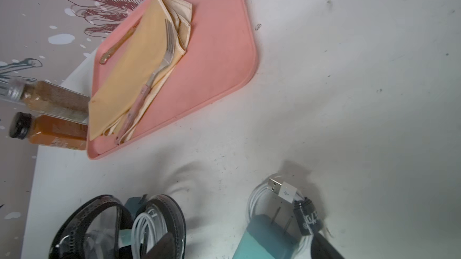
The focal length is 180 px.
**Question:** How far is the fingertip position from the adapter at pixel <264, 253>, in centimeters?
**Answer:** 5.9 cm.

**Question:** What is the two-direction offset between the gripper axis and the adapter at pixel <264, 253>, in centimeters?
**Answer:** 1.7 cm right, then 5.0 cm down.

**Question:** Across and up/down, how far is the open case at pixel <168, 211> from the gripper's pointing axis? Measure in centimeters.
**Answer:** 7.2 cm left, then 4.5 cm down.

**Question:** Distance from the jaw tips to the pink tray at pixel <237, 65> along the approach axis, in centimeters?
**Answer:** 18.2 cm.

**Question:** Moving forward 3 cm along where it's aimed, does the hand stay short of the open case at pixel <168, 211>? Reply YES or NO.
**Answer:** YES.

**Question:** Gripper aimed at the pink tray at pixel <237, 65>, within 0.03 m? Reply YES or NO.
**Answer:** NO.

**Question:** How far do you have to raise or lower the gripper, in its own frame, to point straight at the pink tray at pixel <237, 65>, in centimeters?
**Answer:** 6.6 cm up.

